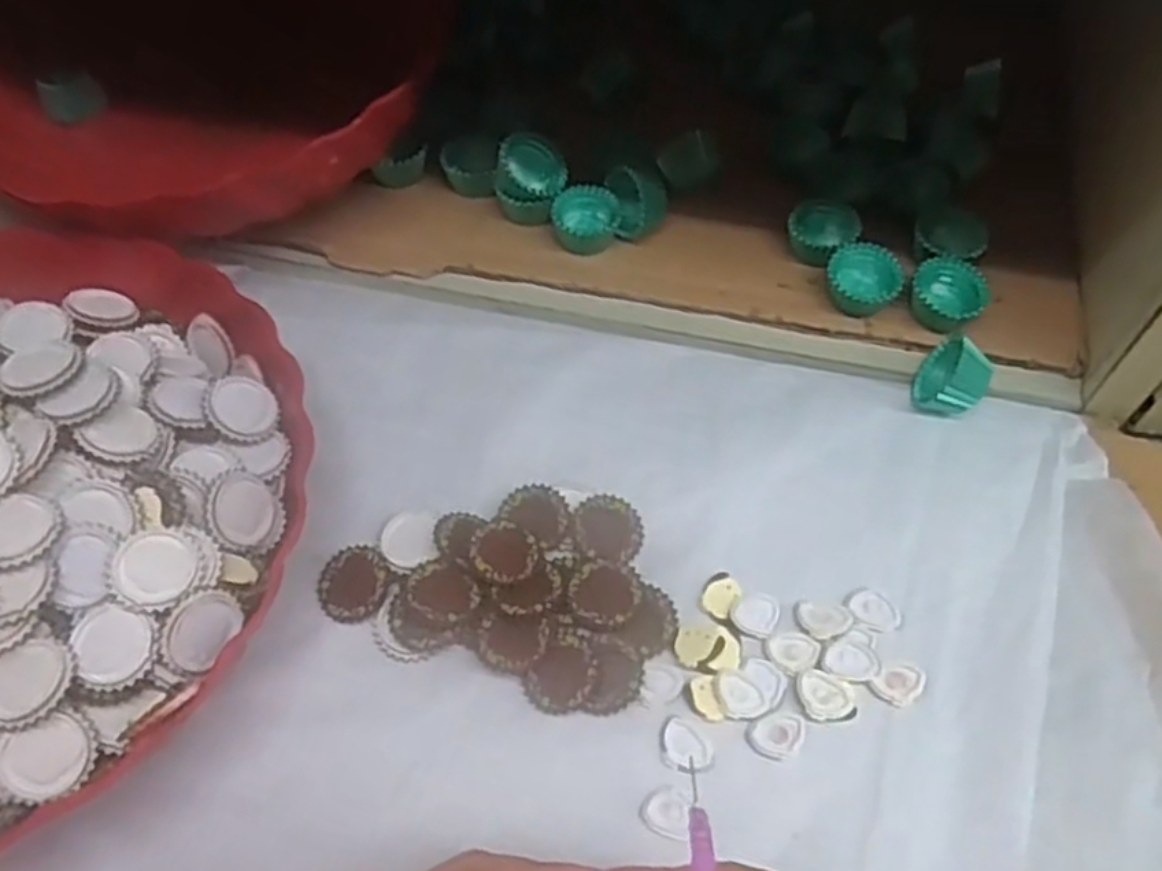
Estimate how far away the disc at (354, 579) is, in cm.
34.5
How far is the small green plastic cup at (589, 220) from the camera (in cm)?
43.2
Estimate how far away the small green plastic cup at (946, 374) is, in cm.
38.4
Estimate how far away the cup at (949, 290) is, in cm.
40.9
